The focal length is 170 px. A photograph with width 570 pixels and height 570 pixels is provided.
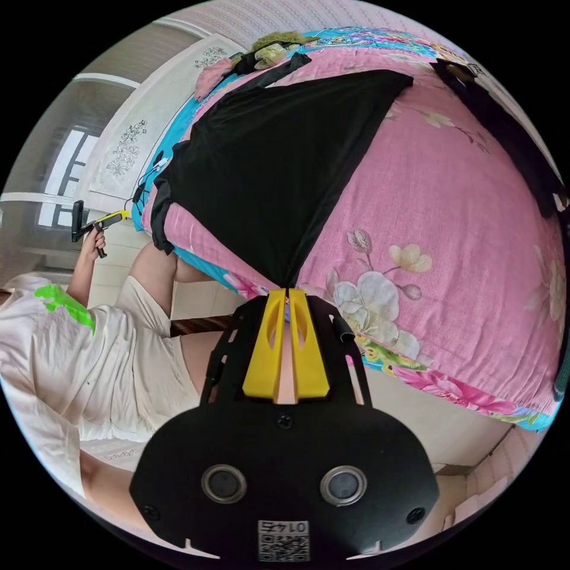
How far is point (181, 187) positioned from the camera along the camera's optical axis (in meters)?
0.368

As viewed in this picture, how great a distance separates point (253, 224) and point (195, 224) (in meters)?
0.186

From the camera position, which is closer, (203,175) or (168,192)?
(203,175)

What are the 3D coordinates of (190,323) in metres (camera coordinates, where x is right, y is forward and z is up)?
(-0.369, 0.604, -0.130)

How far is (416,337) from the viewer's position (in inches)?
5.42

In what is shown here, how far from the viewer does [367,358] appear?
0.231 metres

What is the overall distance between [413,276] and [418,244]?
3.4 cm

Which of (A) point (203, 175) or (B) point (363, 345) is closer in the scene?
(B) point (363, 345)

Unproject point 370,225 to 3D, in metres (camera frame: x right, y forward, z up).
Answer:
(0.095, 0.158, 0.070)

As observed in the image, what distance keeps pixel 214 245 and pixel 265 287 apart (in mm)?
142

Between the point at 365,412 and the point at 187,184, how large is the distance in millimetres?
530

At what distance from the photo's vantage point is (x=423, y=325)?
0.432ft

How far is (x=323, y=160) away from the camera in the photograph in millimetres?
181

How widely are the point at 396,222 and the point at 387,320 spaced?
105 mm

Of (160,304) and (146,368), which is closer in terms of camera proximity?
(146,368)

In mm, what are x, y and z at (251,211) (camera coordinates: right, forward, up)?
(-49, 244, 125)

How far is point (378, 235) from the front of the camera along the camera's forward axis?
0.154m

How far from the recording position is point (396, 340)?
0.499 ft

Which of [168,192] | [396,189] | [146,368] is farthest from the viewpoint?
[168,192]

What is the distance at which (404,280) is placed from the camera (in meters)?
0.142

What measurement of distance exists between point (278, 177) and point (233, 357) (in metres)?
0.248

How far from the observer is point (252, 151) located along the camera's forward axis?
0.243 meters

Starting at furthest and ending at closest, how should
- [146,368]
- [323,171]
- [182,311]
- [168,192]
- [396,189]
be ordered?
1. [182,311]
2. [168,192]
3. [146,368]
4. [323,171]
5. [396,189]
